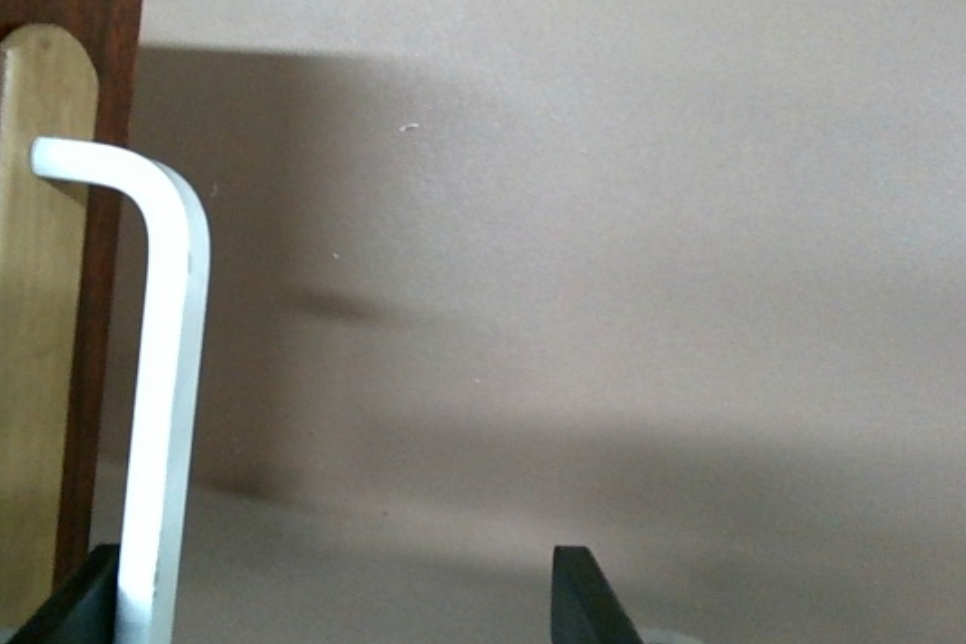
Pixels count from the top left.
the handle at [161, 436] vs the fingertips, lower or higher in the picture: Higher
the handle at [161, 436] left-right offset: Left 1.3 inches
